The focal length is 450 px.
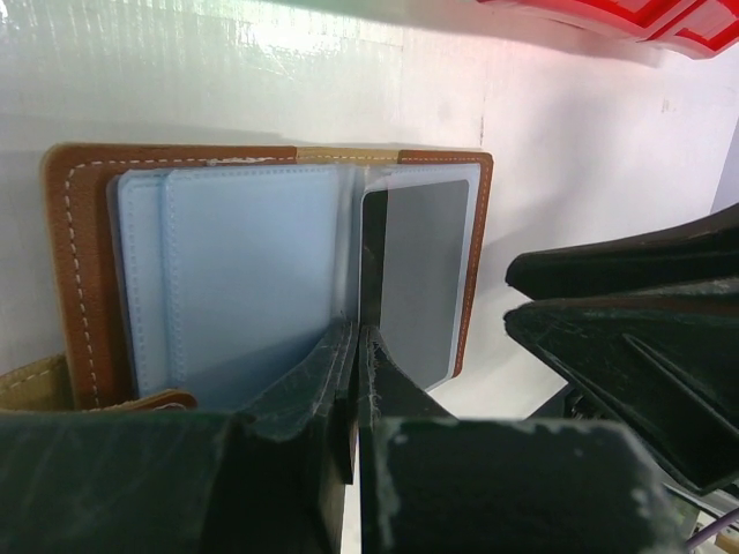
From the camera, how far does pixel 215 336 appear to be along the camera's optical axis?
0.11m

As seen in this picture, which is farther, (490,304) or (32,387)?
(490,304)

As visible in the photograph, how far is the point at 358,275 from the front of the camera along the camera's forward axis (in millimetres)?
143

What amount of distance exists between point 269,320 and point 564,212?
0.659 ft

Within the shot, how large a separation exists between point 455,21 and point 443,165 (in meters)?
0.05

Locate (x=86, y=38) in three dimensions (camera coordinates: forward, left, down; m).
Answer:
(0.086, 0.056, -0.047)

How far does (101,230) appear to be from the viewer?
8.8 centimetres

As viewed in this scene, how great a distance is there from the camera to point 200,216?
0.322 feet

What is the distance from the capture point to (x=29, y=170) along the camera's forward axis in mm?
86

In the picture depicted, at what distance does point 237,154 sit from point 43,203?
0.139 ft

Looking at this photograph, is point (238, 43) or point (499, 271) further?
point (499, 271)

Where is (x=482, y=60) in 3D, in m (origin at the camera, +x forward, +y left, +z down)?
(0.171, -0.041, -0.084)

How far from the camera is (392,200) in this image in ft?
0.48

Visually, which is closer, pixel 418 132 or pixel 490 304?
pixel 418 132

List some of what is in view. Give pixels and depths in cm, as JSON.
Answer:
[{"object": "pale blue panel", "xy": [255, 267], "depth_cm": 11.3}, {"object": "grey credit card", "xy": [420, 271], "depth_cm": 16.7}]

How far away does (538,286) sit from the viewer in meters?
0.19

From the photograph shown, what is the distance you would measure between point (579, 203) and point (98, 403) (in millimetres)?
263

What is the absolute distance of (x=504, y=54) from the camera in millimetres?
179
